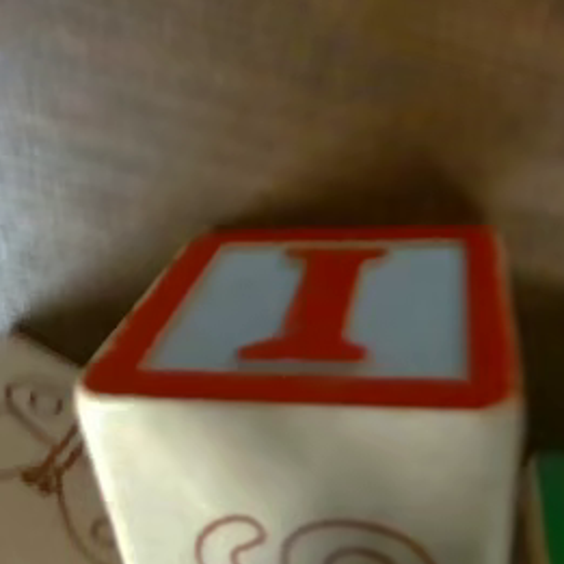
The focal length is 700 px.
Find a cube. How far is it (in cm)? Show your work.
Position in the image: (299, 394)
Edge pixels: (96, 465), (515, 465)
Apparent size = 515 - 96 = 419 px
True size ~ 2.9 cm
Distance from the camera = focal length * true size / apparent size = 700 * 2.9 / 419 = 4.8 cm
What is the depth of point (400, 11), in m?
0.059
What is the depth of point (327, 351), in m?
0.049
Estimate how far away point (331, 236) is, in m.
0.069
